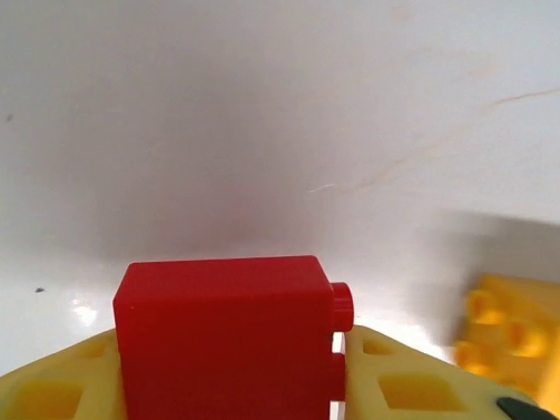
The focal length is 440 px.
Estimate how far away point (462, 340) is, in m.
0.13
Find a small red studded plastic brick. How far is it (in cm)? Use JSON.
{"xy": [224, 340], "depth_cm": 7.5}
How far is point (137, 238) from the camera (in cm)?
12.3
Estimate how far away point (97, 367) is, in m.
0.07
